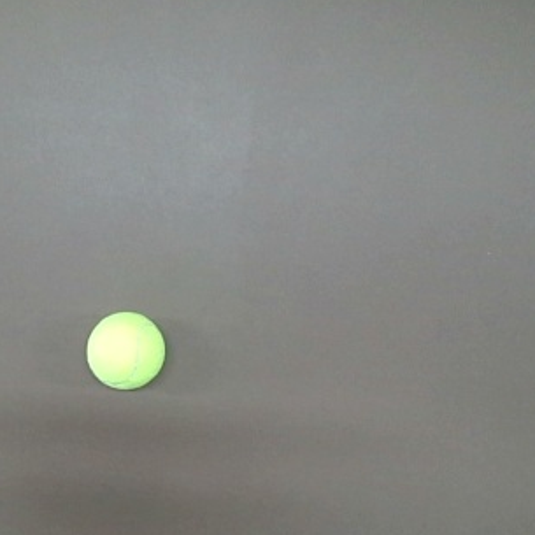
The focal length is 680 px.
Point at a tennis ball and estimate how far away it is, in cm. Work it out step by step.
Position in the image: (127, 342)
Opposite edges: (86, 350), (164, 350)
Span in pixels = 164 − 86 = 78 px
True span ≈ 6.5 cm
Depth = focal length × true span / span in pixels = 680 × 6.5 / 78 = 56.7 cm
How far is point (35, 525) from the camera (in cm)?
63.1
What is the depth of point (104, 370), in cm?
57.3
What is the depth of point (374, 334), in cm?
61.3
